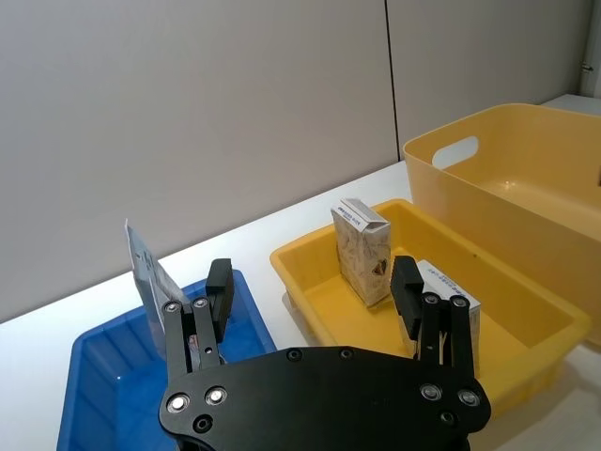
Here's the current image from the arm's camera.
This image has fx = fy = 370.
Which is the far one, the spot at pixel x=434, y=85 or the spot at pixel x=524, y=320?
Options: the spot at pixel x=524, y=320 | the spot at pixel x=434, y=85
the spot at pixel x=434, y=85
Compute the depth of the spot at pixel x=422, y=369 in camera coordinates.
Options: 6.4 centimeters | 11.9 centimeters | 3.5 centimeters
11.9 centimeters
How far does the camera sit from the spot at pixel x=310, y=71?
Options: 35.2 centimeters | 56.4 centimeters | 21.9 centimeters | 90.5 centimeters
56.4 centimeters
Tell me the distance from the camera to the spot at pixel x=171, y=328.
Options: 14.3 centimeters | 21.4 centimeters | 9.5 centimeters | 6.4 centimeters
14.3 centimeters
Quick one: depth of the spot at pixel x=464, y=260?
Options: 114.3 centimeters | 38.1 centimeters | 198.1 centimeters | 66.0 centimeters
38.1 centimeters
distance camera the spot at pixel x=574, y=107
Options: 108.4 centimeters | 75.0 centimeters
75.0 centimeters
